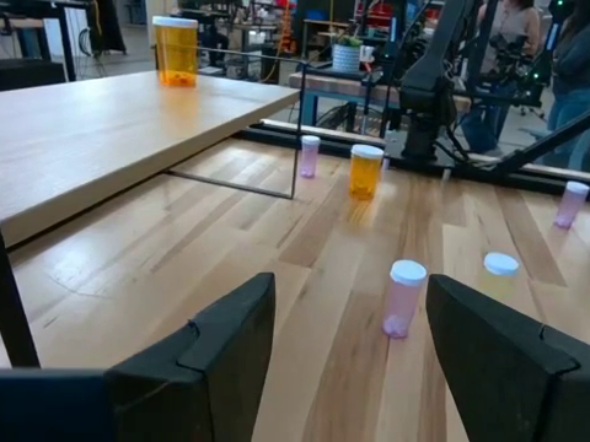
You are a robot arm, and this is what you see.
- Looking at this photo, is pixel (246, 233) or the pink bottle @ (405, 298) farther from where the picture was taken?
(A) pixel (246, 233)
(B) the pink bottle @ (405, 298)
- A
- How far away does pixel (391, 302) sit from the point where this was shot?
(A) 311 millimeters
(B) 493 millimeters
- A
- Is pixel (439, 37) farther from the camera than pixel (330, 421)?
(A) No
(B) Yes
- B
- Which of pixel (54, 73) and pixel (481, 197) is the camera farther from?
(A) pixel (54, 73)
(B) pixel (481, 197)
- A
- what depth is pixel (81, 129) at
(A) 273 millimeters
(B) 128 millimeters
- A
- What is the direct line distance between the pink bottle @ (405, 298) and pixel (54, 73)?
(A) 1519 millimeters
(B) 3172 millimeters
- B
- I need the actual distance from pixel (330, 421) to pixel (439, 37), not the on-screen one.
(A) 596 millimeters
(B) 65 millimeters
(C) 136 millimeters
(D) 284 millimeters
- A
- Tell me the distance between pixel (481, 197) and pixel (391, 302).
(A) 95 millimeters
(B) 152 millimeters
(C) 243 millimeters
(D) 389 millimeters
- D
